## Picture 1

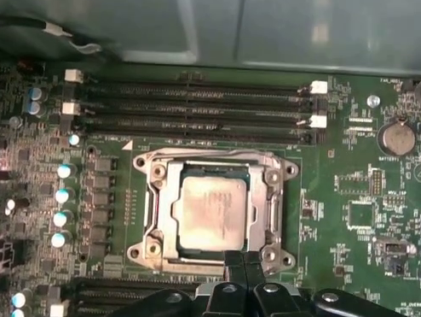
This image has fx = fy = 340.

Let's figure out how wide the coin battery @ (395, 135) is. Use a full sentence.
The real width of the coin battery @ (395, 135) is roughly 2.3 cm.
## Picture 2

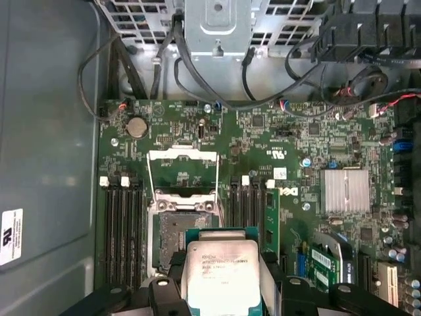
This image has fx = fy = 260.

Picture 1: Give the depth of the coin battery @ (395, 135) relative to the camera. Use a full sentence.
The distance between the camera and the coin battery @ (395, 135) comes out to 20.8 cm.
